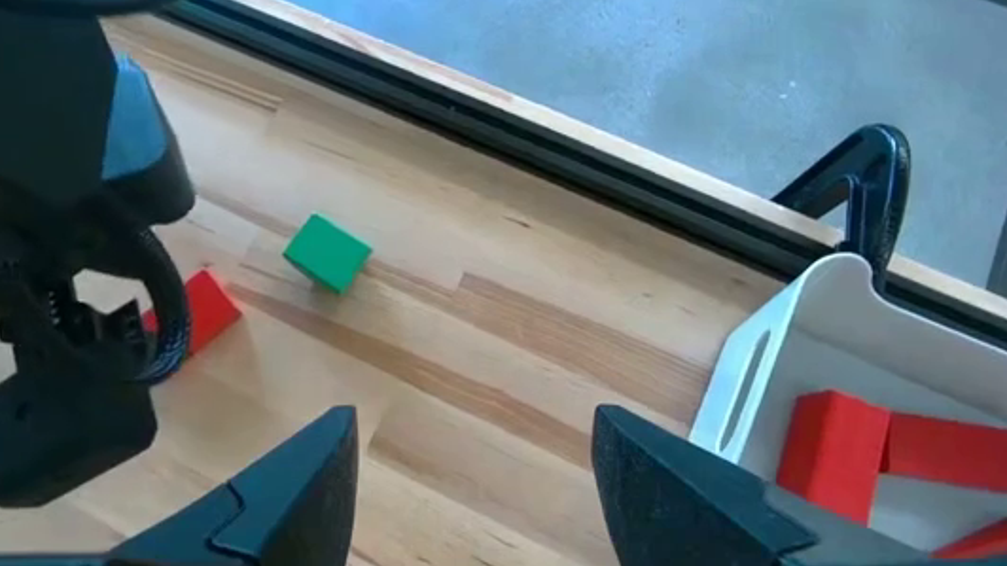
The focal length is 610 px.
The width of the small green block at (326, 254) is 3.9 centimeters.
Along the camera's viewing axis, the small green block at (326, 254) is 32.9 centimeters out.
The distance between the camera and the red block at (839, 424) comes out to 29.4 centimeters.
